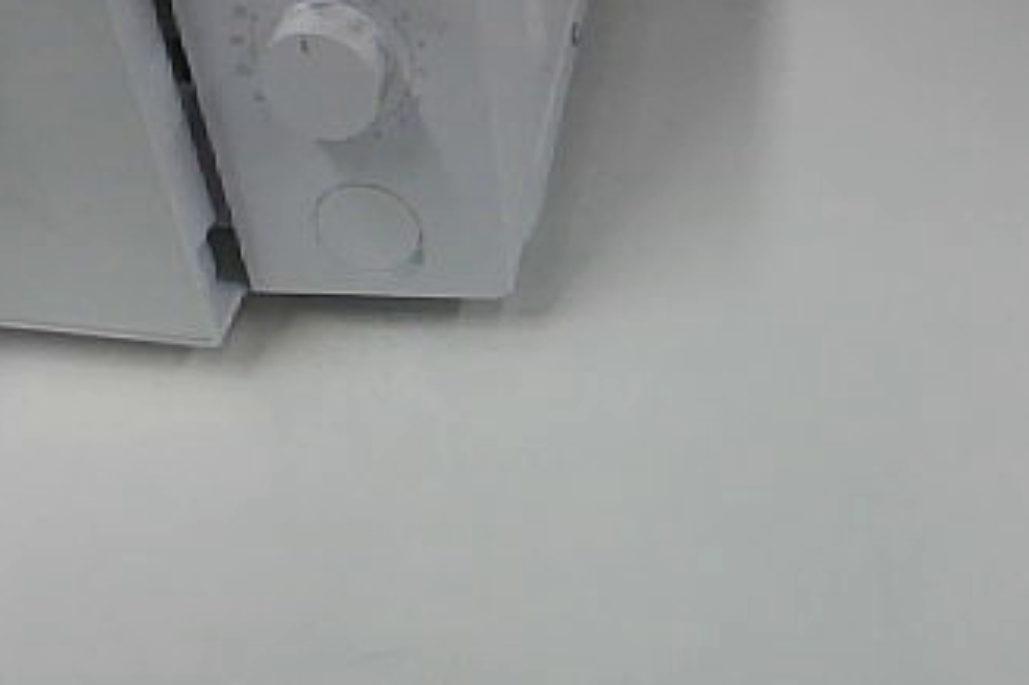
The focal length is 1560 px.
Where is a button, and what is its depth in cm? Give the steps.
Pixel: (370, 233)
Opposite edges: (314, 229), (420, 229)
Apparent size = 420 − 314 = 106 px
Real size ≈ 3.4 cm
Distance from the camera = focal length × real size ÷ apparent size = 1560 × 3.4 ÷ 106 = 50.0 cm
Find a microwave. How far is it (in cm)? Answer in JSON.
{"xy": [389, 42], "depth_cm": 44.7}
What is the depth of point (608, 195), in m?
0.58
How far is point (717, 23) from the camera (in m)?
0.66
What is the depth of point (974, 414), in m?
0.49
